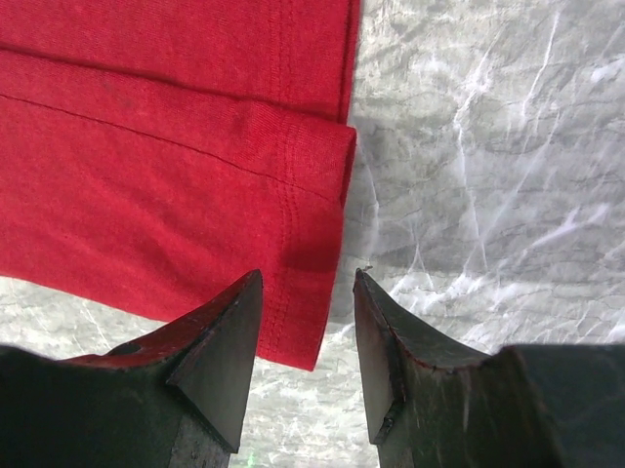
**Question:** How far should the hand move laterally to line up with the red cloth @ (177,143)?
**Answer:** 5 cm to the left

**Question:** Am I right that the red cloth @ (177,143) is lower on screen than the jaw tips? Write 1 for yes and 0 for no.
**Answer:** 0

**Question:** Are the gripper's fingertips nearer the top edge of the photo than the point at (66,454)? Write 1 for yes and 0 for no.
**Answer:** 1

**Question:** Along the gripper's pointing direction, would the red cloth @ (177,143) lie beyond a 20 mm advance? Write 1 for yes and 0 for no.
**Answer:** 1

